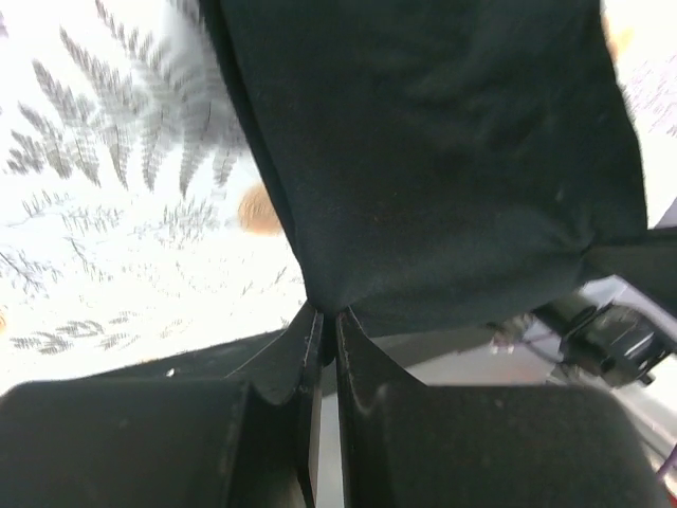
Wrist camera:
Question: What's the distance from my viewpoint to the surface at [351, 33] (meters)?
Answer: 0.205 meters

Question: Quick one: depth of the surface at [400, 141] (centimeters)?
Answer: 20.7 centimeters

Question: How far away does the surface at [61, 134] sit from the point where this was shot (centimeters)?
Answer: 19.3 centimeters

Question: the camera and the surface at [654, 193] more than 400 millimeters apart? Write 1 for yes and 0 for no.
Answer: 1

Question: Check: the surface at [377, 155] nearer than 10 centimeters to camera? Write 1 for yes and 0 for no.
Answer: 0

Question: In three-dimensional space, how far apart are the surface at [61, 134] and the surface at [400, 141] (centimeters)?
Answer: 16.2 centimeters

